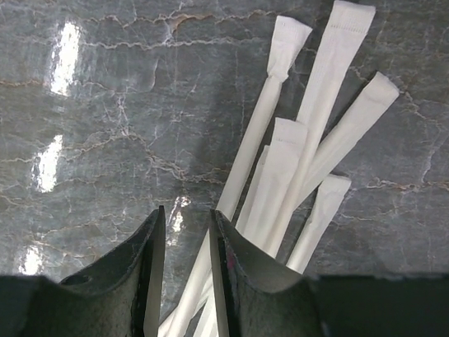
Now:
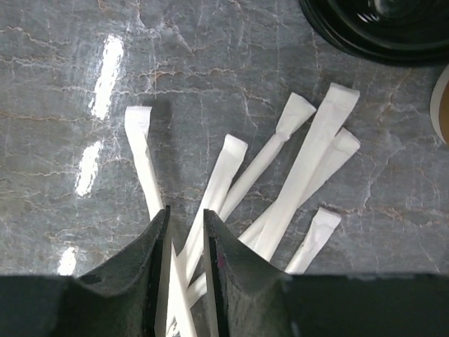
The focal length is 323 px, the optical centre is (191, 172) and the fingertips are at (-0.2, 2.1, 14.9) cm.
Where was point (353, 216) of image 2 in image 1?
[409, 193]
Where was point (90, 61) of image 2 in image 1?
[85, 0]
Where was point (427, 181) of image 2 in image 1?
out of view
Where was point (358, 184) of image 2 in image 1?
[418, 155]
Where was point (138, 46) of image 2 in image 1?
out of view
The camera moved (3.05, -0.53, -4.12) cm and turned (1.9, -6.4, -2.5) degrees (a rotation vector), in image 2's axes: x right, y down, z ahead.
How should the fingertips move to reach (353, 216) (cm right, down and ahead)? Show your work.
Match in image 1: (409, 193)
Lens distortion: small
Without the rotation = (409, 193) rotated by (-1.9, 6.4, 2.5) degrees = (465, 217)
Parallax in x = 465 - 353 = 112 px
Pixels from centre = 465 - 191 = 274 px
Depth = (focal length * move right - pixels from centre * move ahead) / parallax = (323 * 3.05 - 274 * (-4.12)) / 112 = (985.15 - (-1128.88)) / 112 = 2114.03 / 112 = 18.9 cm
Right of the camera = (x - centre x) * depth / focal length = (353 - 191) * 18.9 / 323 = 9.5 cm
Down from the camera = (y - centre y) * depth / focal length = (216 - 172) * 18.9 / 323 = 2.6 cm
From the fingertips = (right, down, depth) - fingertips = (9.5, 2.6, 18.9) - (-0.2, 2.1, 14.9) = (9.7, 0.5, 4.0) cm
Would closing now pinch that exact spot? no
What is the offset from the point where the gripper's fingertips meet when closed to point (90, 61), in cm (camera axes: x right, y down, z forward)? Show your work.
Match in image 1: (85, 0)
Lens distortion: small
Without the rotation = (85, 0) rotated by (-1.9, 6.4, 2.5) degrees = (132, 15)
Parallax in y = 15 - 61 = -46 px
Pixels from centre = 15 - 172 = -157 px
Depth = (focal length * move down - pixels from centre * move ahead) / parallax = (323 * (-0.53) - (-157) * (-4.12)) / (-46) = (-171.19 - 646.84) / (-46) = -818.03 / (-46) = 17.8 cm
Right of the camera = (x - centre x) * depth / focal length = (90 - 191) * 17.8 / 323 = -5.6 cm
Down from the camera = (y - centre y) * depth / focal length = (61 - 172) * 17.8 / 323 = -6.1 cm
From the fingertips = (right, down, depth) - fingertips = (-5.6, -6.1, 17.8) - (-0.2, 2.1, 14.9) = (-5.4, -8.2, 2.9) cm
Would closing now pinch that exact spot? no
